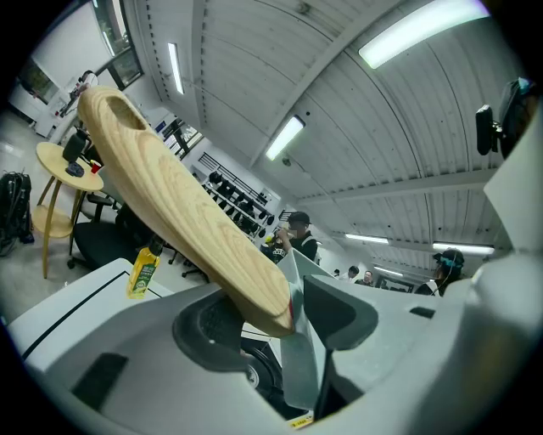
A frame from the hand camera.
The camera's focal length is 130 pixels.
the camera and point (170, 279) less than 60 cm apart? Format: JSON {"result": false}
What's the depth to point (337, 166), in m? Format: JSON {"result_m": 2.074}
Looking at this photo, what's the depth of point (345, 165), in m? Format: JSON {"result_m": 1.926}
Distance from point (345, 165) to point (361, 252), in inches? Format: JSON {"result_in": 160.5}
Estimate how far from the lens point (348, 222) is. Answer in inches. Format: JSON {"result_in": 134.9}
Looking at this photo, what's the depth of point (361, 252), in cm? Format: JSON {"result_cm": 440.0}
